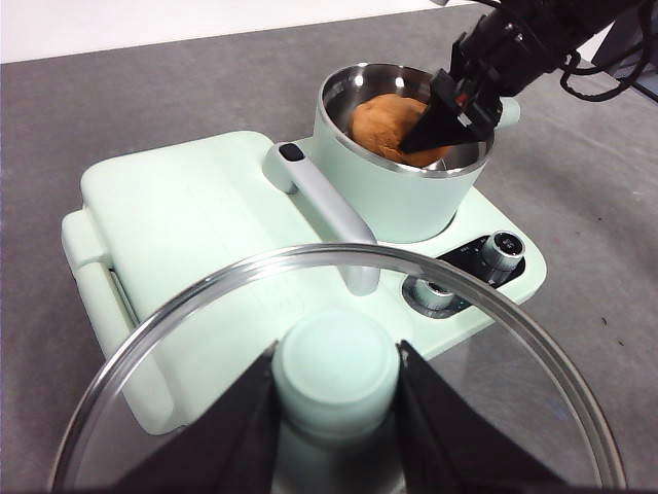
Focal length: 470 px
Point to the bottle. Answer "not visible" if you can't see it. not visible
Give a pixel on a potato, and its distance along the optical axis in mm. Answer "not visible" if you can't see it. 386,122, 411 mm
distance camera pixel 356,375 105 mm
